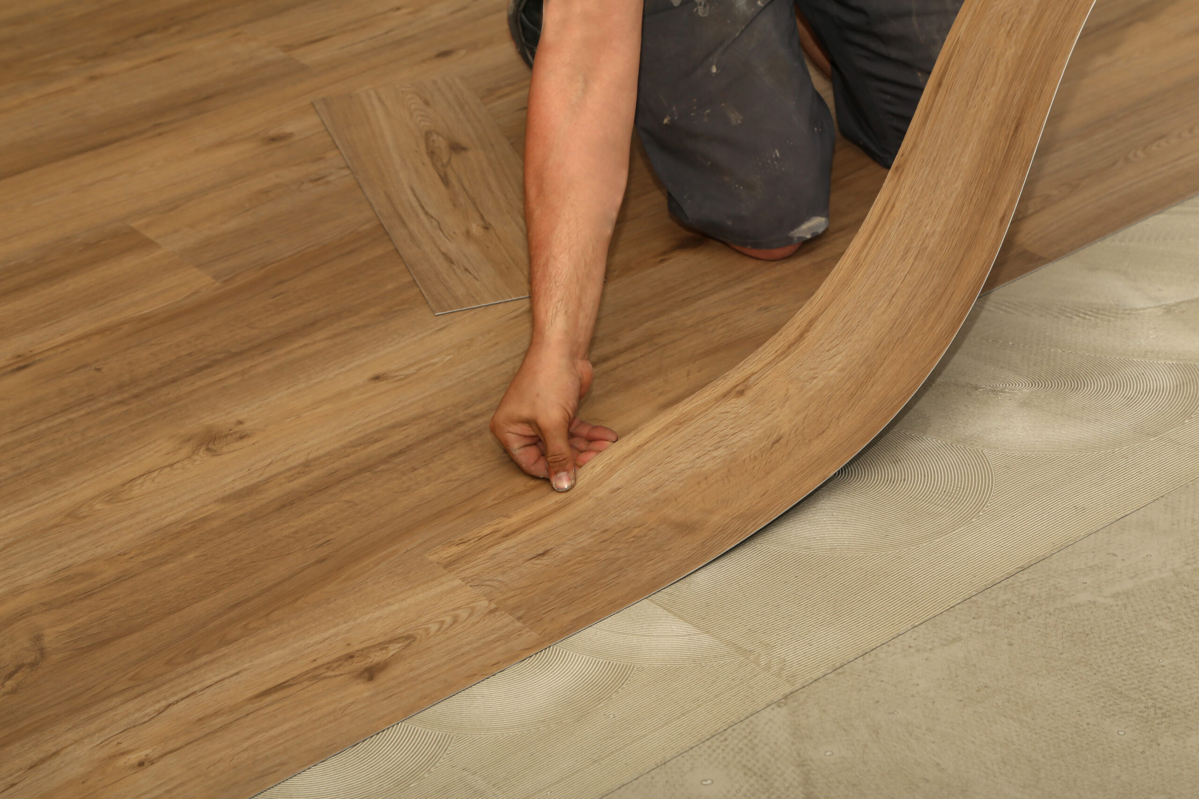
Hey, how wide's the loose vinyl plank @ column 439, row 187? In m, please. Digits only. 0.150
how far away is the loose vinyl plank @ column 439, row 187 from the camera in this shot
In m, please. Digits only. 1.387
